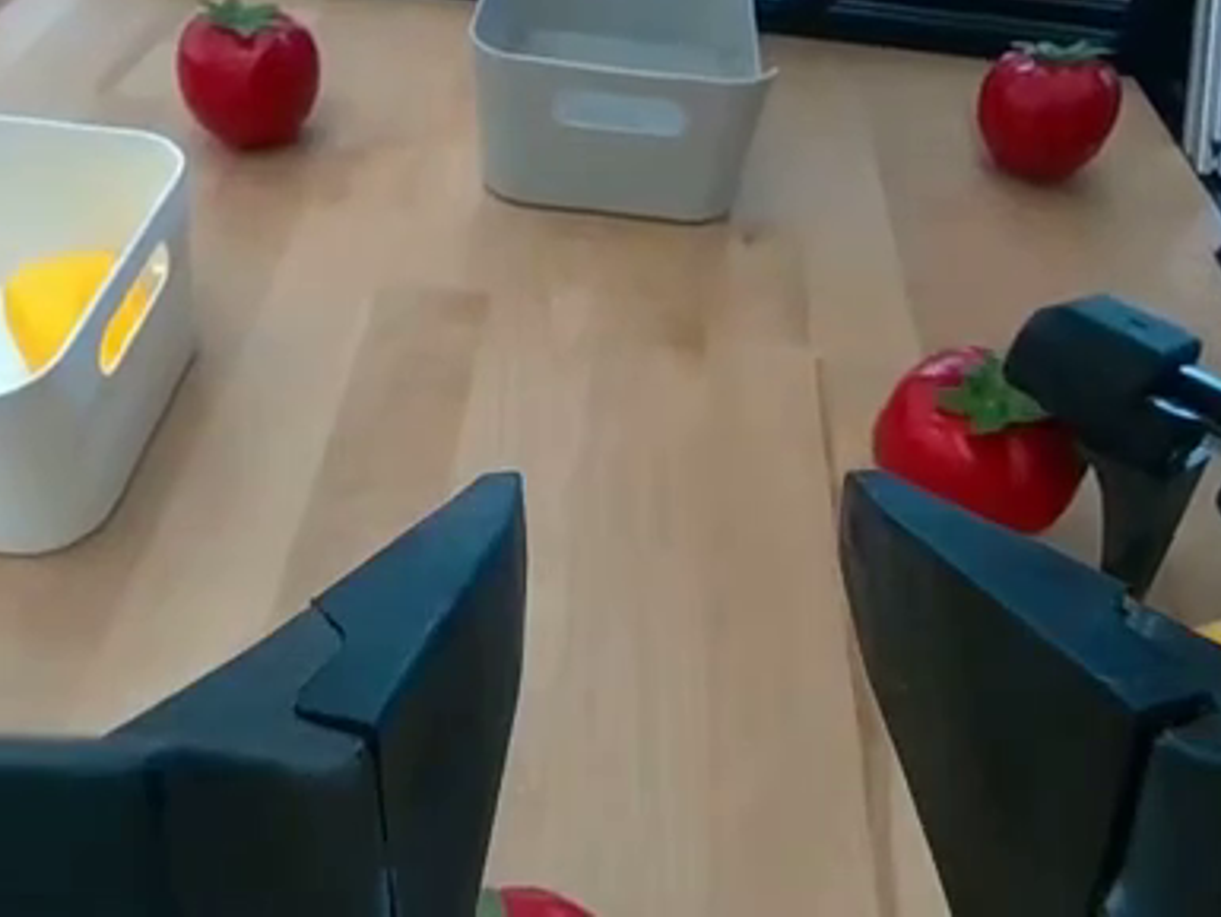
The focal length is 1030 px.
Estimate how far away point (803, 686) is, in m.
0.326
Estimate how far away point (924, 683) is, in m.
0.084
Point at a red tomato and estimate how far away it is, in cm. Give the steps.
Location: (968, 439)
Opposite edges: (895, 390), (1079, 482)
Size in the image = √((1079 − 895)² + (482 − 390)²) = 206 px
Actual size ≈ 6.3 cm
Distance from the camera = focal length × actual size ÷ size in the image = 1030 × 6.3 ÷ 206 = 31.5 cm
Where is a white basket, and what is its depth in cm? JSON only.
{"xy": [623, 80], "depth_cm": 44.5}
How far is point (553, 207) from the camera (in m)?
0.494
